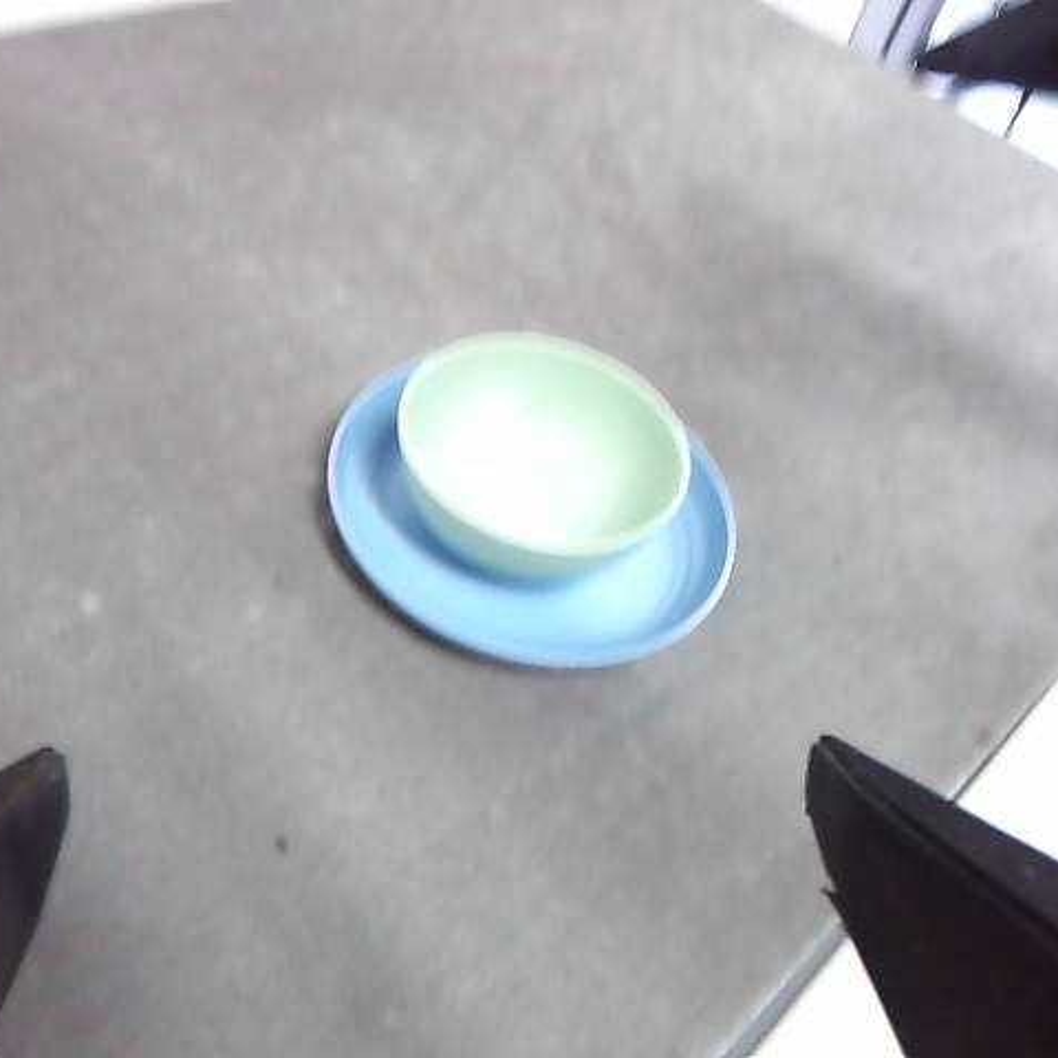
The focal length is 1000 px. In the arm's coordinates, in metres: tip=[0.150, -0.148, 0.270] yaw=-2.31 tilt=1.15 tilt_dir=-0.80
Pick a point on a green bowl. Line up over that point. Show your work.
Green bowl: at (541, 452)
Where the gripper would land: below the image
Offset right in the image ~ 0.084 m
Offset up in the image ~ 0.340 m
Image right, in the arm's axes = (cos(yaw), sin(yaw)) = (cos(-2.31), sin(-2.31)) = (-0.674, -0.739)
Image up, in the arm's axes = (-sin(yaw), cos(yaw)) = (0.739, -0.674)
Move = offset right * image right + offset up * image up = 0.084 * (-0.674, -0.739) + 0.340 * (0.739, -0.674) = (0.195, -0.291) m
New position = tip + move = (0.150, -0.148) + (0.195, -0.291) = (0.345, -0.439) m
Length of the move = sqrt(0.195**2 + (-0.291)**2) = 0.350 m
Lined up before moving (within 0.02 m)? 0.350 >= 0.02, so no
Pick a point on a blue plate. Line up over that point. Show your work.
Blue plate: at (602, 624)
Where the gripper would land: below the image
Offset right in the image ~ 0.105 m
Offset up in the image ~ 0.227 m
Image right, in the arm's axes = (cos(yaw), sin(yaw)) = (cos(-2.31), sin(-2.31)) = (-0.674, -0.739)
Image up, in the arm's axes = (-sin(yaw), cos(yaw)) = (0.739, -0.674)
Move = offset right * image right + offset up * image up = 0.105 * (-0.674, -0.739) + 0.227 * (0.739, -0.674) = (0.097, -0.231) m
New position = tip + move = (0.150, -0.148) + (0.097, -0.231) = (0.247, -0.379) m
Length of the move = sqrt(0.097**2 + (-0.231)**2) = 0.251 m
Lined up before moving (within 0.02 m)? 0.251 >= 0.02, so no
